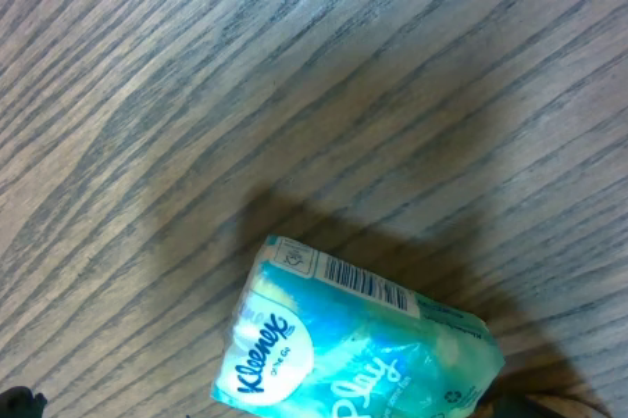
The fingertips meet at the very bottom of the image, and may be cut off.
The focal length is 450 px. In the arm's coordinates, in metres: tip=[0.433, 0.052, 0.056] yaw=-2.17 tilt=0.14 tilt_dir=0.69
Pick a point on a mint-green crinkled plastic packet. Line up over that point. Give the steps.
Mint-green crinkled plastic packet: at (359, 363)
Going straight down, the gripper lands at: (293, 326)
Offset right in the image ≈ 0.019 m
Offset up in the image ≈ -0.010 m
Image right, in the arm's axes = (cos(yaw), sin(yaw)) = (cos(-2.17), sin(-2.17)) = (-0.564, -0.826)
Image up, in the arm's axes = (-sin(yaw), cos(yaw)) = (0.826, -0.564)
Move = offset right × image right + offset up × image up = 0.019 × (-0.564, -0.826) + (-0.010) × (0.826, -0.564) = (-0.019, -0.010) m
Target = tip + move = (0.433, 0.052) + (-0.019, -0.010) = (0.414, 0.042) m
Length of the move = √((-0.019)² + (-0.010)²) = 0.021 m
Lined up already (within 0.02 m)? 0.021 ≥ 0.02, so no
